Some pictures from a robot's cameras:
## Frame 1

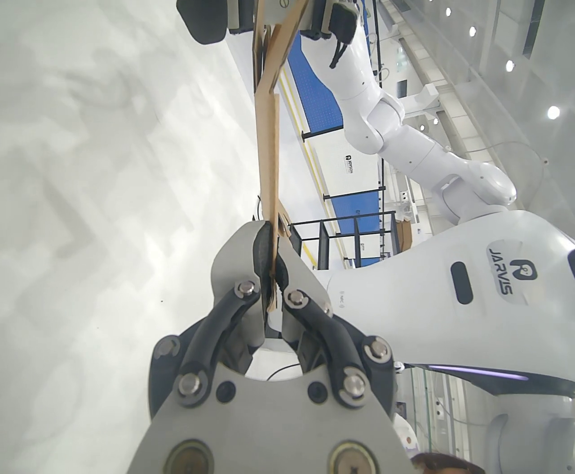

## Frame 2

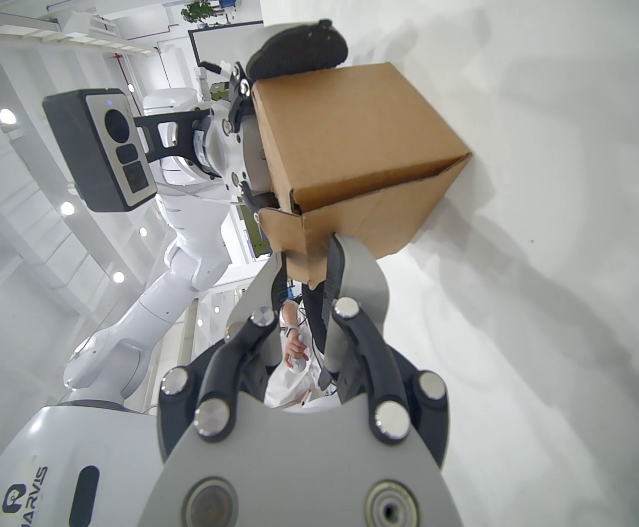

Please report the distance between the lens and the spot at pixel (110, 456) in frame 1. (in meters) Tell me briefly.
Approximately 0.192 m.
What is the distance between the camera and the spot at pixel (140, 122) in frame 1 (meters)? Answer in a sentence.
The camera is 0.272 m from the spot at pixel (140, 122) in frame 1.
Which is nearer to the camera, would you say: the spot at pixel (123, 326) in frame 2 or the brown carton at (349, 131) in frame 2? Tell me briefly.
Looks like the brown carton at (349, 131) in frame 2.
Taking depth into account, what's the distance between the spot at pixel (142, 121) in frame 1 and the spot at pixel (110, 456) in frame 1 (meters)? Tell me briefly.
Roughly 0.386 m in a straight line.
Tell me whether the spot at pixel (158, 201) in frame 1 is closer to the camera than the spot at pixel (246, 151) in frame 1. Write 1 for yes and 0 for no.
1
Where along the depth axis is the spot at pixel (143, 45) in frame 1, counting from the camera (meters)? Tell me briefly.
0.276 m or so.
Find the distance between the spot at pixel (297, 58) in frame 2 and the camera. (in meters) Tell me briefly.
Roughly 0.119 m.
